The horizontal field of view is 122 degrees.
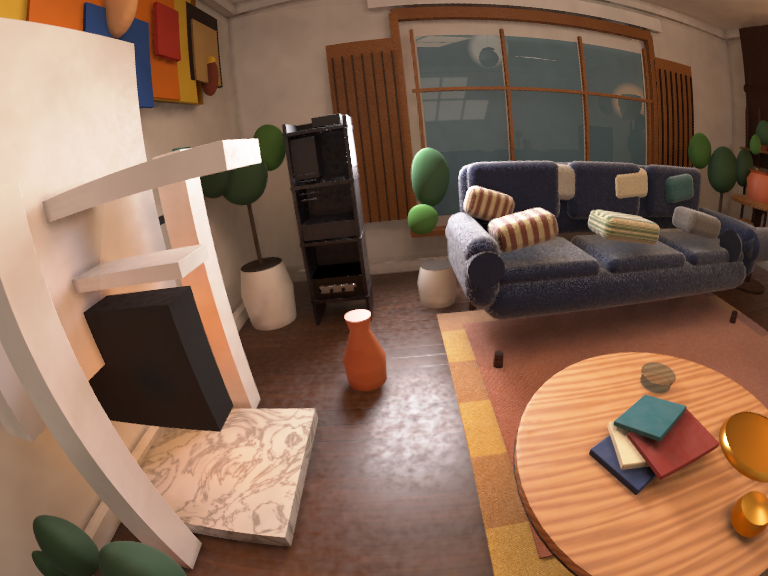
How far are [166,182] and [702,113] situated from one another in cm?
589.7

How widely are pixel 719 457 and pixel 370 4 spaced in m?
4.296

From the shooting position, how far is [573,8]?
9.145 ft

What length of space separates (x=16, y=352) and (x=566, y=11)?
4.963 meters

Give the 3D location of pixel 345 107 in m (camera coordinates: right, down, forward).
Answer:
(-0.391, -1.832, 3.347)

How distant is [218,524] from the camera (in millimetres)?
1247

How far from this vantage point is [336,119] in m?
2.501

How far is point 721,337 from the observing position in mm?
2009

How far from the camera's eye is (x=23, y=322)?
2.026 feet

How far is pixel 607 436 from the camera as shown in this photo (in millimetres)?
1020

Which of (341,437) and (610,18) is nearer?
(341,437)

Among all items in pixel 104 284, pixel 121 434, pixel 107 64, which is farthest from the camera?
pixel 121 434

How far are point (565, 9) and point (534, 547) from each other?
4673 millimetres

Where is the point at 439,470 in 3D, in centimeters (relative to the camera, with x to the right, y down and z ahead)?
(27.0, 88.7, 159.2)

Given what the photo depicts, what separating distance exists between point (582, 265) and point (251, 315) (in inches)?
105.83

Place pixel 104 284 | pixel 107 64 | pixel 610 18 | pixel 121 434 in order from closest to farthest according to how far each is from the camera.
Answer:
pixel 104 284 < pixel 107 64 < pixel 121 434 < pixel 610 18

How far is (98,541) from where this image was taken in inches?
41.12

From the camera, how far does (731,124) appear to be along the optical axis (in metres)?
3.162

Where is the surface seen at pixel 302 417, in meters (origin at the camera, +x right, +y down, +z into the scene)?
(-0.460, 0.731, 1.917)

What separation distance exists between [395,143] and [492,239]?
197.0cm

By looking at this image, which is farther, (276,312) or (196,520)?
(276,312)

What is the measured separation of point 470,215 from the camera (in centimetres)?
248.4

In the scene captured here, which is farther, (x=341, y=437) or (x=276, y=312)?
(x=276, y=312)
